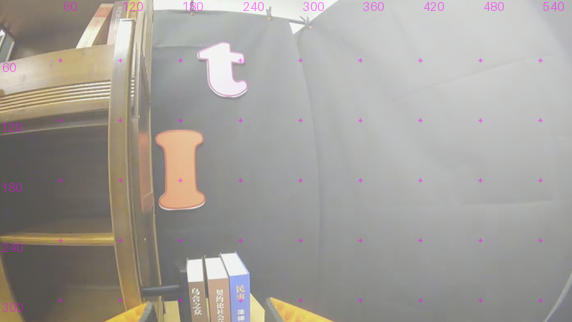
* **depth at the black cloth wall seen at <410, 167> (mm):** 771
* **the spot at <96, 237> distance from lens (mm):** 336
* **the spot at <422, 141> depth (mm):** 743
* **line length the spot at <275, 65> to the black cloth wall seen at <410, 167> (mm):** 736
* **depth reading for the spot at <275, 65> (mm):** 1107
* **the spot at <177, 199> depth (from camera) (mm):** 862
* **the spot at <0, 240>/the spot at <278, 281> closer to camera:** spot at <0, 240>
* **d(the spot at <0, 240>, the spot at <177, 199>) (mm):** 640
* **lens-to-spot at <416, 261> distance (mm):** 698
